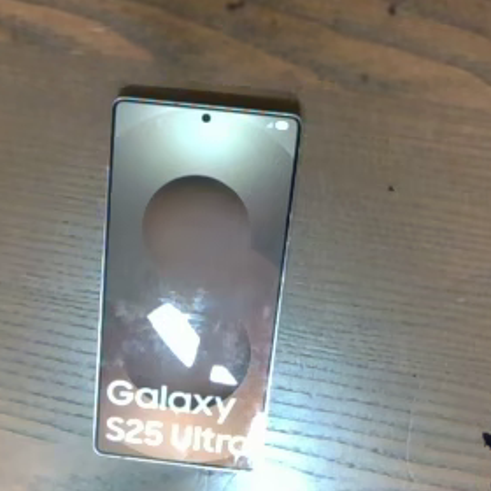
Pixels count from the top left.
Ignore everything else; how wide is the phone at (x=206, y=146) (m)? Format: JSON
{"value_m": 0.076}
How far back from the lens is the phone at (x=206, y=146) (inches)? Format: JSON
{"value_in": 9.0}
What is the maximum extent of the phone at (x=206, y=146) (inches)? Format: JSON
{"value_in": 6.5}
